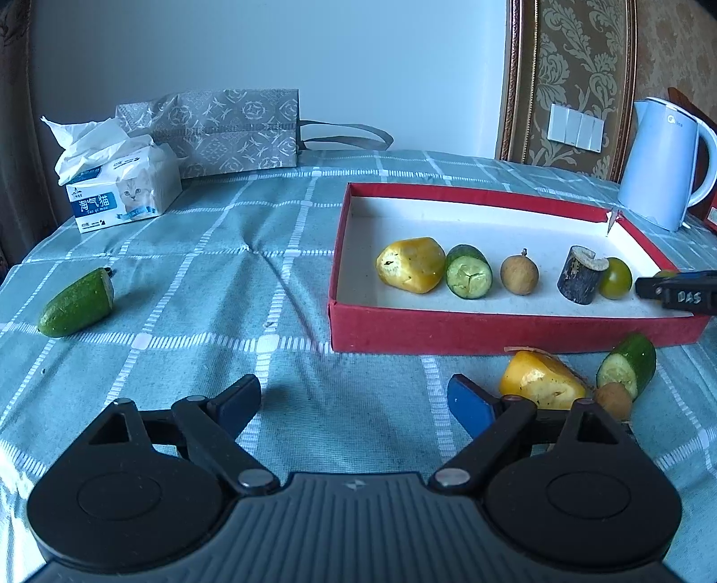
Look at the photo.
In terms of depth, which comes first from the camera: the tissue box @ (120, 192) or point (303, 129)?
tissue box @ (120, 192)

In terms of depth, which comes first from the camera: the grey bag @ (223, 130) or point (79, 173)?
point (79, 173)

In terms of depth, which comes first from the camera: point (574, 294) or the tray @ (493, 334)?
tray @ (493, 334)

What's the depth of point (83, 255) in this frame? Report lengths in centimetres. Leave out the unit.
26.7

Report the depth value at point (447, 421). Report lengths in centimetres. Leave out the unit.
14.9

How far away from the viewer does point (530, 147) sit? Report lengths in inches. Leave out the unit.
25.0

